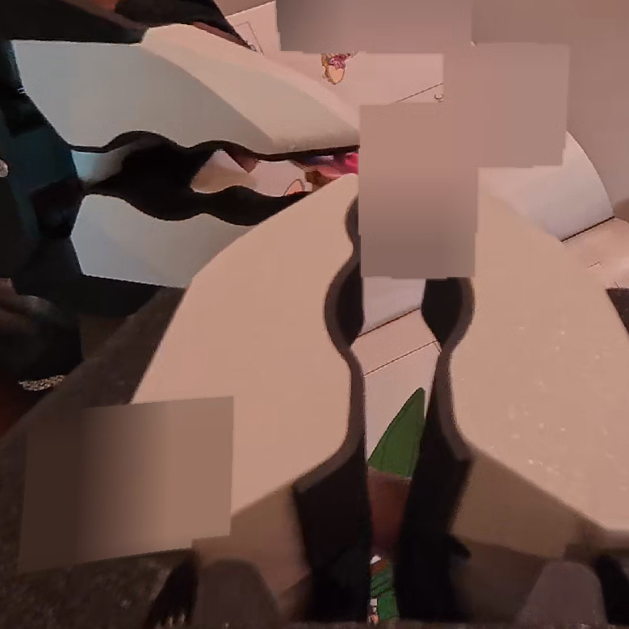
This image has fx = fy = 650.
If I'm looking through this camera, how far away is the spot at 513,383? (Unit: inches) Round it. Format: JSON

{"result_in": 3}

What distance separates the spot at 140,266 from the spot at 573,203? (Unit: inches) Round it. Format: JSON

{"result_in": 6}

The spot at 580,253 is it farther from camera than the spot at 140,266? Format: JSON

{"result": true}

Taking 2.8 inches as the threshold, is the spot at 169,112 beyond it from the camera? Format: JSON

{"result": true}

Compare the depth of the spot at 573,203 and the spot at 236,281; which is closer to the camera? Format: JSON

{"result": "spot at 236,281"}

